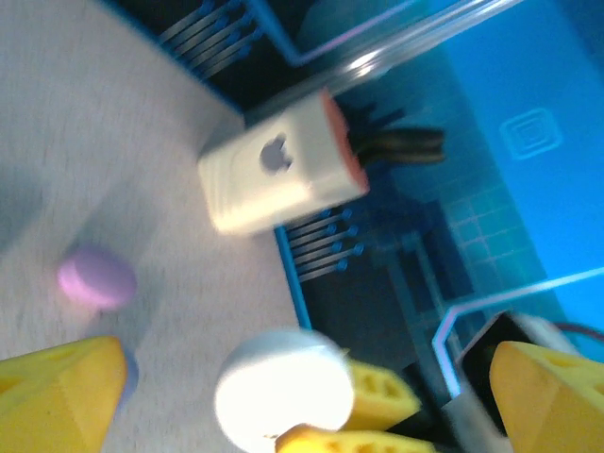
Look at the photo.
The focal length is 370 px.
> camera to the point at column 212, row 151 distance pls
Estimated at 52 centimeters.
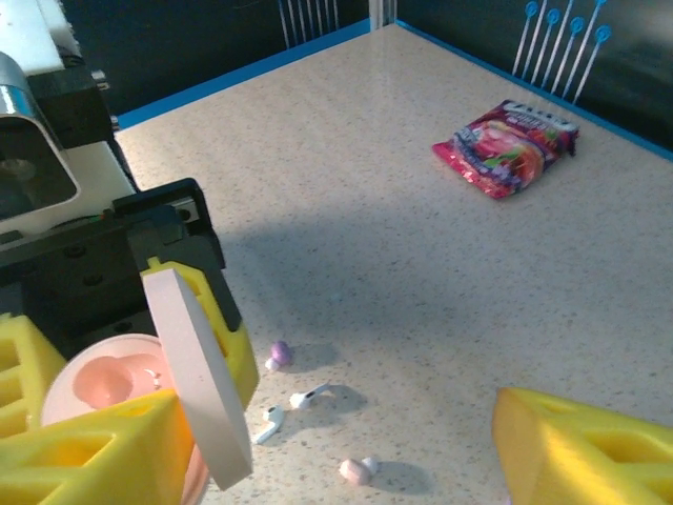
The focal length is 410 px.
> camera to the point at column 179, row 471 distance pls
Estimated at 9 centimeters.
